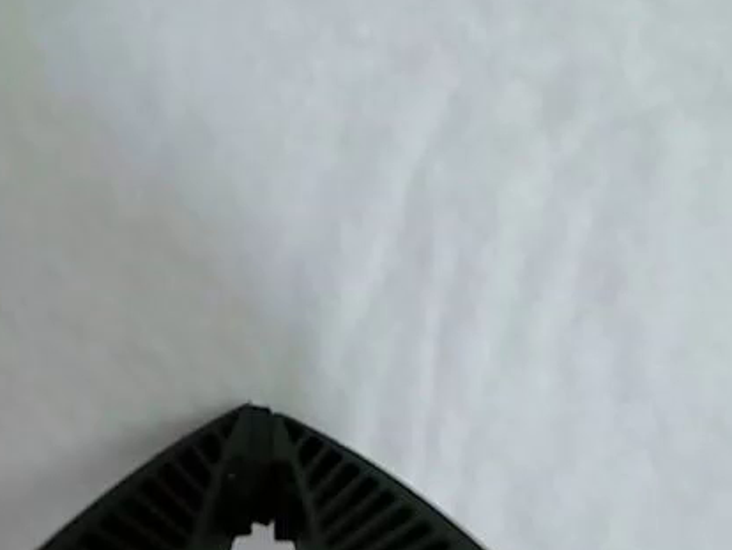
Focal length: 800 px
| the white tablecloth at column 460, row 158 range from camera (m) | 0.154 |
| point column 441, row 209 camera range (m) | 0.153 |
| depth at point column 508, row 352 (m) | 0.157 |
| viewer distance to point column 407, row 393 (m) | 0.153 |
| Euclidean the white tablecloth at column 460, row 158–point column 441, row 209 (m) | 0.010 |
